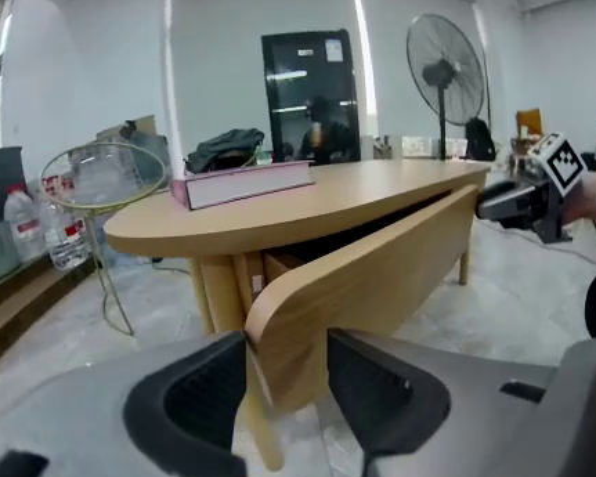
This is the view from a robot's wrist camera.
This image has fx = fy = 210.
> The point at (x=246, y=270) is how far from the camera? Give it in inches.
6.7 inches
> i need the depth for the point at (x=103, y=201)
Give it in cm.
95.4 centimetres
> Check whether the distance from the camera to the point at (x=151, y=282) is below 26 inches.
No
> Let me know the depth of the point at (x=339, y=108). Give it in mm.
805 millimetres
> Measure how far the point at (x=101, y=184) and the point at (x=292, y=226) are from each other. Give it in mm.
1440 millimetres
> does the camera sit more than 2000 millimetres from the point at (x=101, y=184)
No
